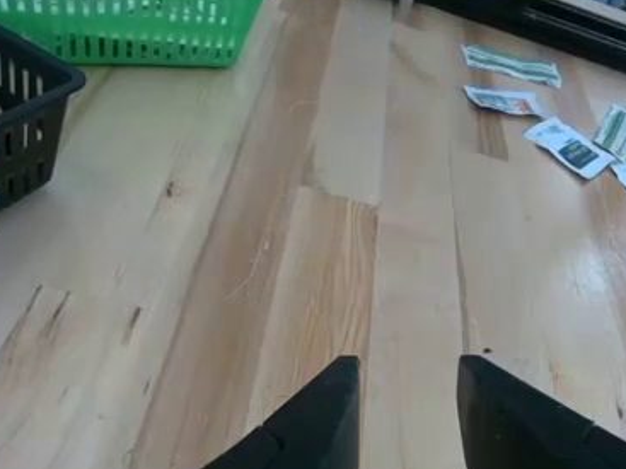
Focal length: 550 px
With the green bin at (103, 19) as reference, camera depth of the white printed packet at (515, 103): farther.
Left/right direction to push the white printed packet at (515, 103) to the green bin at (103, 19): left.
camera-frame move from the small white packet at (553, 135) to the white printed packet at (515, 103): 2.3 centimetres left, 3.0 centimetres up and 1.7 centimetres forward
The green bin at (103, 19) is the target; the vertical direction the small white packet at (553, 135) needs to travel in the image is up.
